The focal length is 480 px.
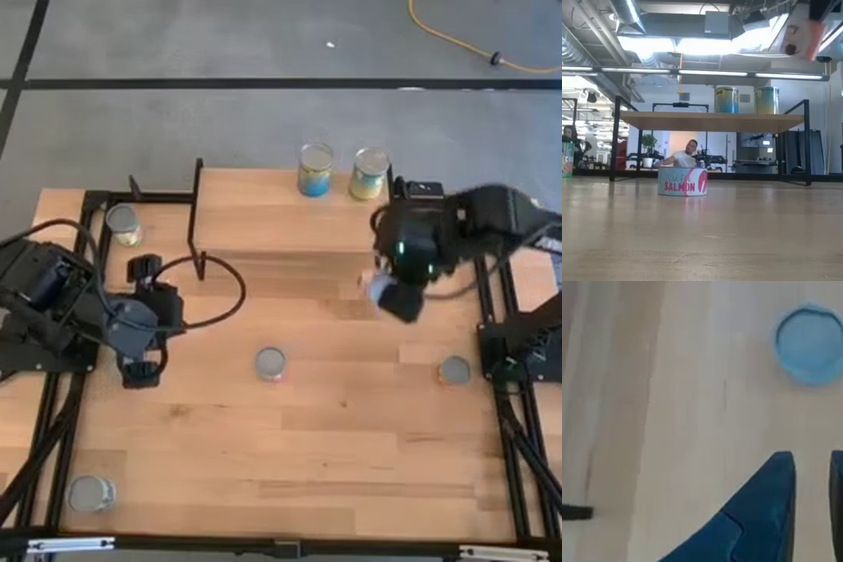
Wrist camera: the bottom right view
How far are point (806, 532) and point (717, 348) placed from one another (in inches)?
7.39

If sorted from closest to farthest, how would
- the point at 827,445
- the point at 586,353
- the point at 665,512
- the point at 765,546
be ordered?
the point at 765,546 < the point at 827,445 < the point at 665,512 < the point at 586,353

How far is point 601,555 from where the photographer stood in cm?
45.8

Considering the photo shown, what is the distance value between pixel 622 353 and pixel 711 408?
0.109 metres

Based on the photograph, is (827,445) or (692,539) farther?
(827,445)

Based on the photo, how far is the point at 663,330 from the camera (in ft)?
1.570

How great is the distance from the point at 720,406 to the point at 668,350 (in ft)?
0.258

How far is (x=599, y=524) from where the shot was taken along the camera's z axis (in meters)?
0.464

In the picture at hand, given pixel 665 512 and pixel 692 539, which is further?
pixel 665 512

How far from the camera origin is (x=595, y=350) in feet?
1.627

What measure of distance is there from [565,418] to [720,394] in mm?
156

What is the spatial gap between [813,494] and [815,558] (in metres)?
0.053

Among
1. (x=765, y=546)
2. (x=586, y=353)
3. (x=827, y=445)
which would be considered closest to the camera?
(x=765, y=546)

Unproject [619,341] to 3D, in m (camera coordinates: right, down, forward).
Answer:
(-0.081, -0.081, 0.490)

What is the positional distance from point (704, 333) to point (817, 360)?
0.387 feet

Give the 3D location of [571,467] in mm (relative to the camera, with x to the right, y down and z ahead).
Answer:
(-122, 43, 481)

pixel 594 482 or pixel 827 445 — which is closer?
pixel 827 445

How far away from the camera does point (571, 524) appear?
18.59 inches

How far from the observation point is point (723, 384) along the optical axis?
45.2cm

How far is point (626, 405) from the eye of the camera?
47.6 cm

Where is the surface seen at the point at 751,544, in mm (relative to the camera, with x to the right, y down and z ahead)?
(7, 16, 65)

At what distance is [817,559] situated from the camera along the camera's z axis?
40.3cm

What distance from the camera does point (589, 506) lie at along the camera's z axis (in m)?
0.469
